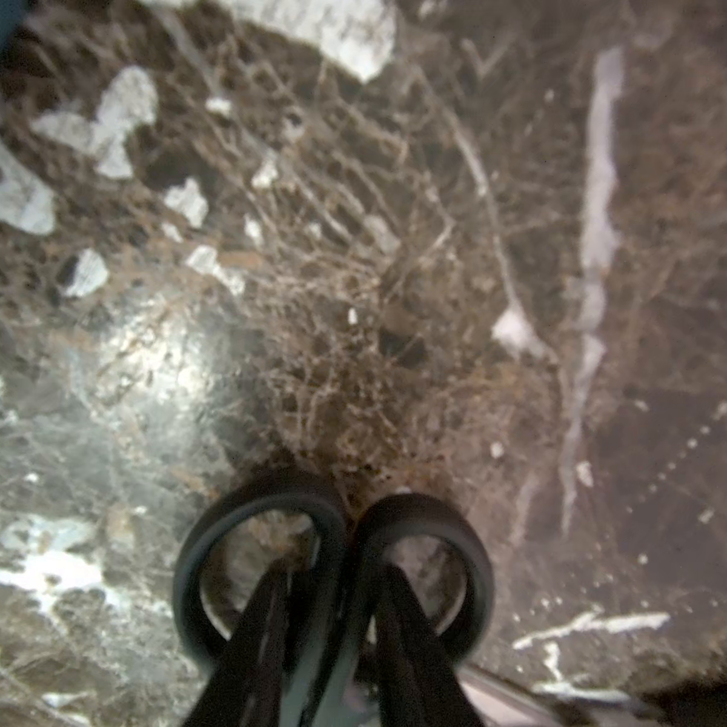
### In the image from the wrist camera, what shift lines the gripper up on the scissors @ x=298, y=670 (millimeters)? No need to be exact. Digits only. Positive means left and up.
6, -12

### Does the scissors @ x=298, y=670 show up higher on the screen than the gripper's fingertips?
no

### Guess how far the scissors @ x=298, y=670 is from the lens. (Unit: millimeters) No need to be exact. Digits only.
93

